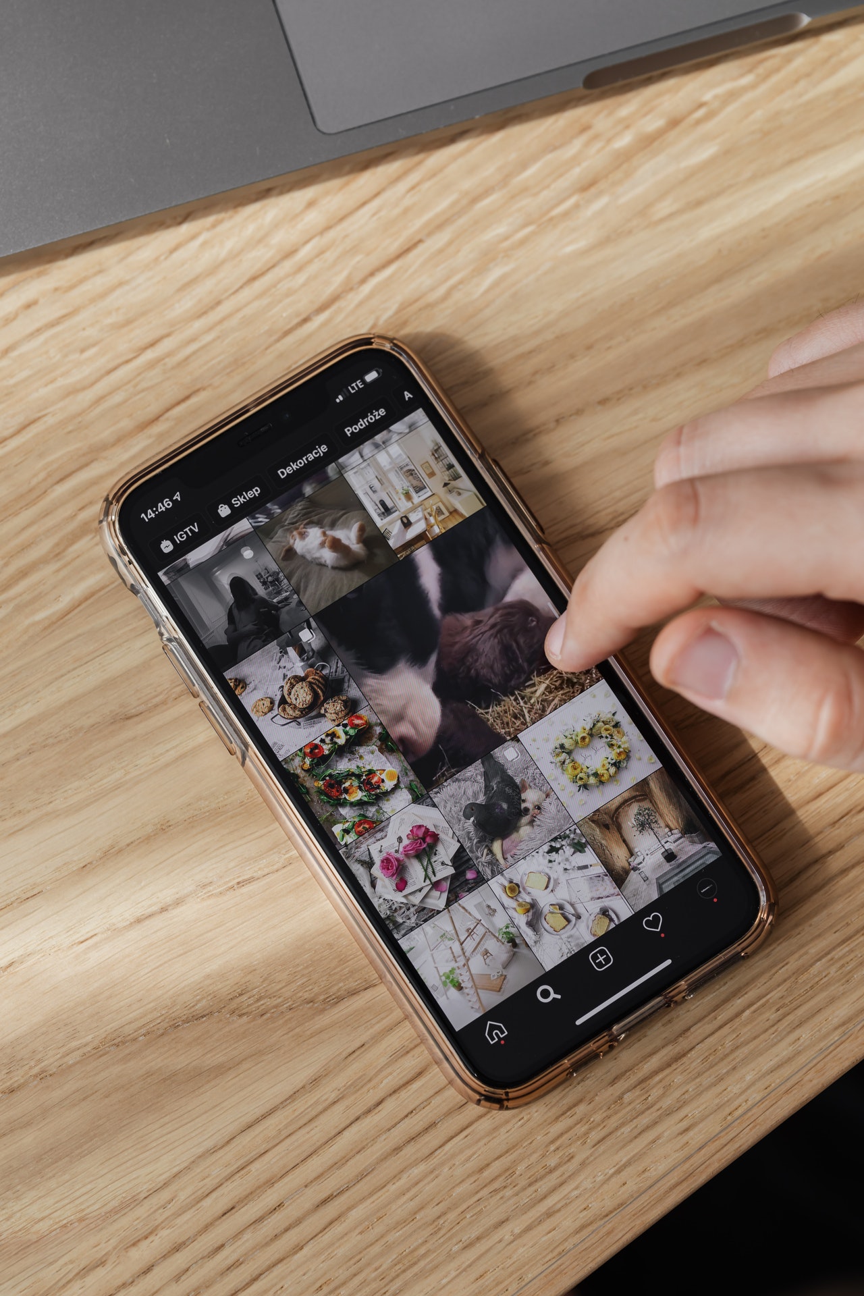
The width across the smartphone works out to 72 millimetres.
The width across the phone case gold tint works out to 74 millimetres.
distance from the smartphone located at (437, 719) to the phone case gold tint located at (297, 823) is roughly 34 millimetres
